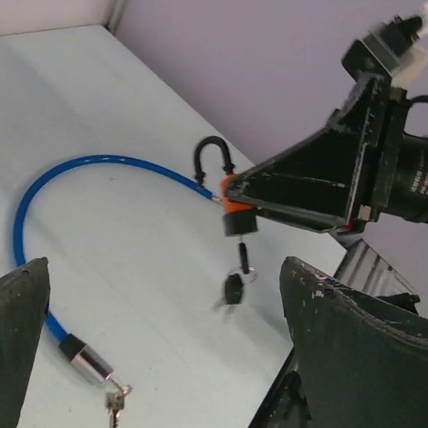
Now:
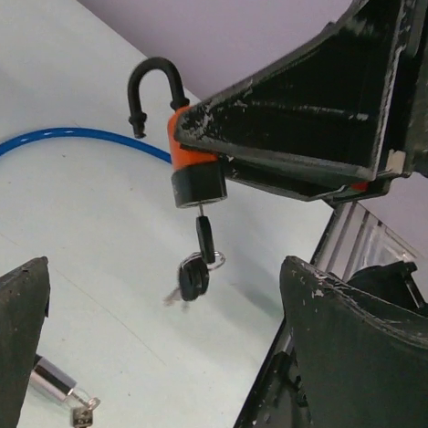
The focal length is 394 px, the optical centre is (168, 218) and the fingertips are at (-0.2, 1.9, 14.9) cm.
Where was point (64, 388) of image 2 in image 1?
[103, 372]
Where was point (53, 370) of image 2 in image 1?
[95, 356]
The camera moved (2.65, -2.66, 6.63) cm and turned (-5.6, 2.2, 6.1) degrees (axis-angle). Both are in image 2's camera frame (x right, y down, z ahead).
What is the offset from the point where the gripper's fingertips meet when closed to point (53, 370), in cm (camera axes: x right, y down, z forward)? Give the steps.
In image 1: (95, 356)
Lens distortion: small
Corrected for the turn = (95, 356) rotated by (5.6, -2.2, -6.1) degrees = (94, 322)
Parallax in y = 322 − 370 = -48 px
Pixels from centre = 322 − 218 = 104 px
Depth = (focal length × move down − pixels from centre × move ahead) ÷ parallax = (394 × (-2.66) − 104 × 6.63) ÷ (-48) = (-1048.04 − 689.52) ÷ (-48) = -1737.56 ÷ (-48) = 36.2 cm
Right of the camera = (x − centre x) × depth ÷ focal length = (53 − 168) × 36.2 ÷ 394 = -10.6 cm
Down from the camera = (y − centre y) × depth ÷ focal length = (370 − 218) × 36.2 ÷ 394 = 14.0 cm
Offset = (right, down, depth) − fingertips = (-10.6, 14.0, 36.2) − (-0.2, 1.9, 14.9) = (-10.4, 12.1, 21.3) cm
Between the fingers? no
